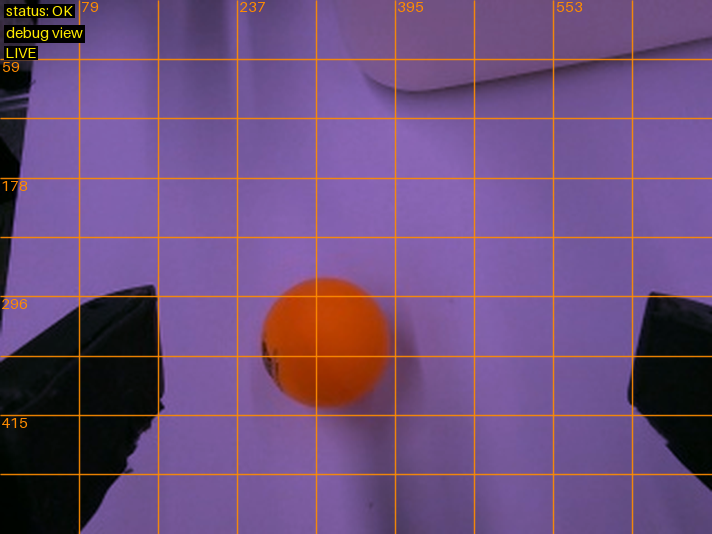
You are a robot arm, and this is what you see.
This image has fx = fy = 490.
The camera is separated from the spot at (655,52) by 20.8 centimeters.
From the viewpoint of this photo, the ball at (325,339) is 13.8 centimeters away.
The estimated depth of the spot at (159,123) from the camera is 21.7 centimeters.
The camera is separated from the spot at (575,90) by 20.5 centimeters.
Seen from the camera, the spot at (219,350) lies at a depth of 17.4 centimeters.
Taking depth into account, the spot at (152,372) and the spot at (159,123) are 16.8 centimeters apart.
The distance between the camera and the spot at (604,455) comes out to 15.1 centimeters.
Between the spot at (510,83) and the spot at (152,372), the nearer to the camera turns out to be the spot at (152,372).
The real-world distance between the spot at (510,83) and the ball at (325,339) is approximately 14.3 centimeters.
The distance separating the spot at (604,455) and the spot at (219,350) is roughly 13.2 centimeters.
